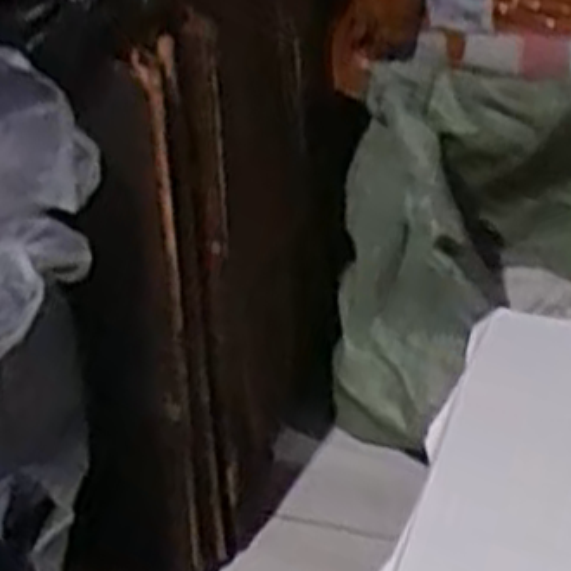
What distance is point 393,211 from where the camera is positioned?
1.768 m

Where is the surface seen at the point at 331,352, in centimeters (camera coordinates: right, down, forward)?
(7.1, 10.3, 194.8)

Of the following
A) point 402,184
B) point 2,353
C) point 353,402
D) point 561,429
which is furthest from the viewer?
point 353,402

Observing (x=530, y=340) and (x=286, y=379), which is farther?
(x=286, y=379)

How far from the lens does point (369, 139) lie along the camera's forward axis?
1817 millimetres

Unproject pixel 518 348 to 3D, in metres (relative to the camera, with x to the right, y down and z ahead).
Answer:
(0.241, 0.065, 1.286)

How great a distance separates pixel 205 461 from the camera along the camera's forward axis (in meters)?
1.789

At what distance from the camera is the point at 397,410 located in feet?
6.128

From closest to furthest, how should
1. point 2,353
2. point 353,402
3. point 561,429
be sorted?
point 561,429
point 2,353
point 353,402

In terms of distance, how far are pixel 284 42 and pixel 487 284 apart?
467 millimetres

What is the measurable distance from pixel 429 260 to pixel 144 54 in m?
0.504

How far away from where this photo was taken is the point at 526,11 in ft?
5.834

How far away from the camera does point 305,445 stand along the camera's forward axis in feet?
6.490

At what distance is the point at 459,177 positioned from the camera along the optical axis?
78.54 inches

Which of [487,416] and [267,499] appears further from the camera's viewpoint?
[267,499]

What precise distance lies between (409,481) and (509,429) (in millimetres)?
612

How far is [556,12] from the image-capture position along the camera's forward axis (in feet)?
5.787

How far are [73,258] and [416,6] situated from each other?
686 mm

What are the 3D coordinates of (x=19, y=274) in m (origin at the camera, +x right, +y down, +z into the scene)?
(-0.290, -0.011, 1.407)

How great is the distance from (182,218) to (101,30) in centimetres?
26.6

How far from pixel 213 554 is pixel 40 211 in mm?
621

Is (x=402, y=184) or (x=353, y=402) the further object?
(x=353, y=402)

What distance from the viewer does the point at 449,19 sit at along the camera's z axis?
6.083ft
